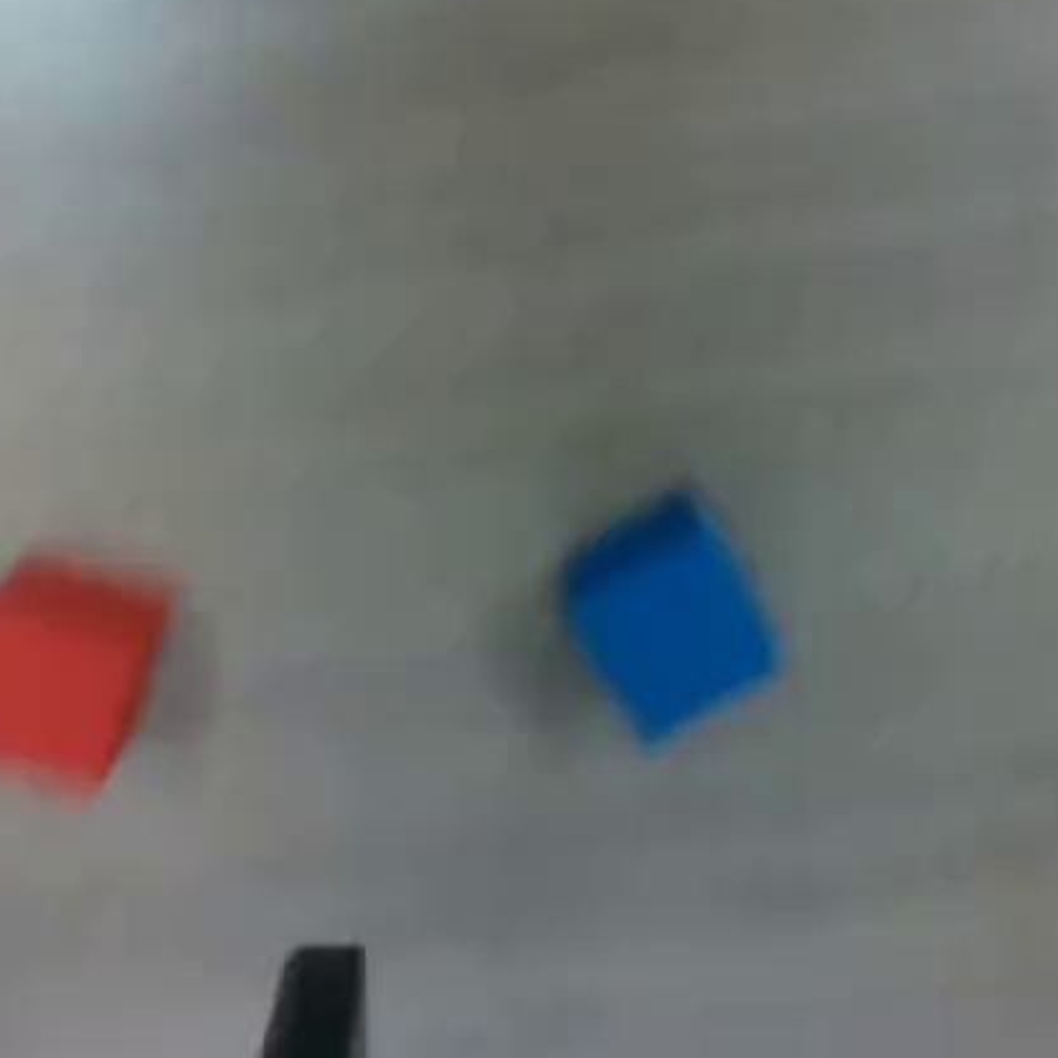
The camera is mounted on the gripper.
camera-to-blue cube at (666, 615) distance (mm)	234
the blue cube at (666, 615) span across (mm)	27
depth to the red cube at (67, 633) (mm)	236
